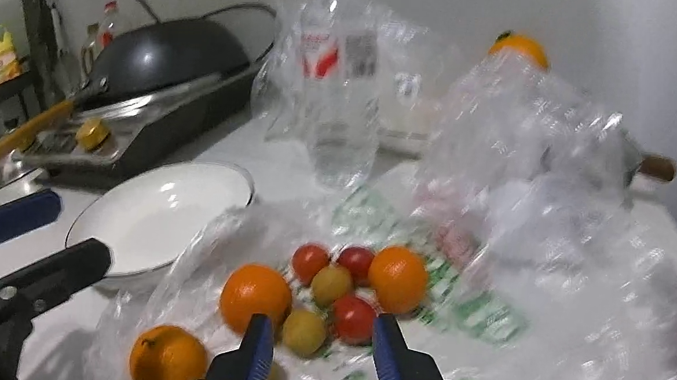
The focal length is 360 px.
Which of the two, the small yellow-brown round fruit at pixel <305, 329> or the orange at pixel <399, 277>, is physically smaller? small yellow-brown round fruit
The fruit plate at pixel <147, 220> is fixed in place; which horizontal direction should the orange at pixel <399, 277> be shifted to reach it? left
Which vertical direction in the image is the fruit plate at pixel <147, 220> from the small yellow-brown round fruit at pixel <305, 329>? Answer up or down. up
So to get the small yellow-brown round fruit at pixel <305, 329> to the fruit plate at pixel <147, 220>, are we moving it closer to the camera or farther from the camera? farther
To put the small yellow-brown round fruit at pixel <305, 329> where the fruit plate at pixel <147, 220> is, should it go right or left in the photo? left
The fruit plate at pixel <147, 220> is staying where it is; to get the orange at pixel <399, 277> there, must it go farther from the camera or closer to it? farther
